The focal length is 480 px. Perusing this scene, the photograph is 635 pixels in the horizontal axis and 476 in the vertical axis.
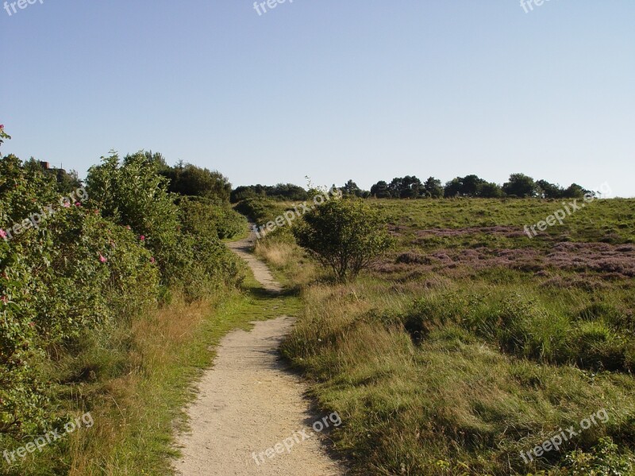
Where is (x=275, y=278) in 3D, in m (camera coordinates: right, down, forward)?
(-1.81, 1.78, 20.72)

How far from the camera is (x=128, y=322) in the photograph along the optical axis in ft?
28.2

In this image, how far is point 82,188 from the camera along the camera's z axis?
10.3 m

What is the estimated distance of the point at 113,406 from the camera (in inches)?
215

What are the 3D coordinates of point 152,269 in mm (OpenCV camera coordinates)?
(-3367, 641, 9734)

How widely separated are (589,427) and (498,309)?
4.19 m

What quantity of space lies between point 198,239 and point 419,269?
30.8ft

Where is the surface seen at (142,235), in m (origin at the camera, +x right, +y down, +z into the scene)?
(-3.95, -0.06, 10.75)

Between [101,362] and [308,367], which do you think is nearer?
[101,362]

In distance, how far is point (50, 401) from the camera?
5.42 meters

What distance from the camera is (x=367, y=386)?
6.70 metres

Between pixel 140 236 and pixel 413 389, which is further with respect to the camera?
pixel 140 236

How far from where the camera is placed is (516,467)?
421 cm

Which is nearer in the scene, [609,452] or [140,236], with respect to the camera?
[609,452]

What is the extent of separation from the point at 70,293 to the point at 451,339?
5.91m

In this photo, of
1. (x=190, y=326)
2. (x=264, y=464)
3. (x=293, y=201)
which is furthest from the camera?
(x=293, y=201)

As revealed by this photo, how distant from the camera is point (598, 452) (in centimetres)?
403

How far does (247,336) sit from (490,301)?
208 inches

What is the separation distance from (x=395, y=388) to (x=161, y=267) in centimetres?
745

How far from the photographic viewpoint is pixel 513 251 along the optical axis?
23.6 meters

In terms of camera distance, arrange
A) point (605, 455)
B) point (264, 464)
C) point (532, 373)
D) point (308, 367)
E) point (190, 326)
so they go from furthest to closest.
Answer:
point (190, 326) → point (308, 367) → point (532, 373) → point (264, 464) → point (605, 455)

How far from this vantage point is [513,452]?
441 centimetres

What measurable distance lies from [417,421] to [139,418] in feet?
10.2
